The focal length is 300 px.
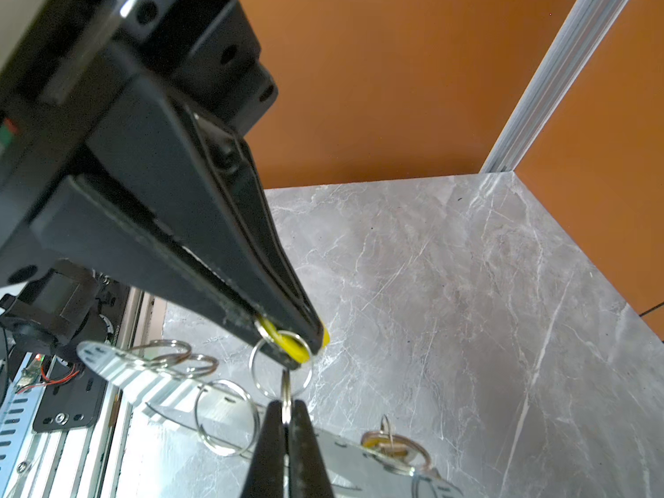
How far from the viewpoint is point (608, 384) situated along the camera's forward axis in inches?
17.60

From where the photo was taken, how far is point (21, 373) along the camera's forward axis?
33.1cm

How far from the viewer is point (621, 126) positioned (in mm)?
519

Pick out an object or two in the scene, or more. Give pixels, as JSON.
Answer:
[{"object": "small silver ring", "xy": [285, 392]}, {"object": "grey keyring", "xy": [400, 468]}]

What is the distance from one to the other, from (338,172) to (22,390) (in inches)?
23.88

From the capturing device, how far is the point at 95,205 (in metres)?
0.06

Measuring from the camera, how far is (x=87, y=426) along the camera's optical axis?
0.31m

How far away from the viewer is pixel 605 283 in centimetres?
55.0

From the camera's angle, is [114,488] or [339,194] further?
[339,194]

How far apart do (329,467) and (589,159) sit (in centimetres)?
65.4

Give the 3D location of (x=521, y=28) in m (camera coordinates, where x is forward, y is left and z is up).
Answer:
(0.523, -0.295, 0.329)

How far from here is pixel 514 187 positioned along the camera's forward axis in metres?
0.68

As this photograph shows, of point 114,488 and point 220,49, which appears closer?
point 220,49

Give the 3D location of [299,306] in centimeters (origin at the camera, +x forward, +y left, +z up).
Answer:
(9.3, 1.1, -1.7)

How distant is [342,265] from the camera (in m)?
0.51

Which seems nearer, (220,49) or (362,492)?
(220,49)

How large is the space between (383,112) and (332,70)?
126 mm

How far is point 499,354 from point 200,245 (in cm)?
47.7
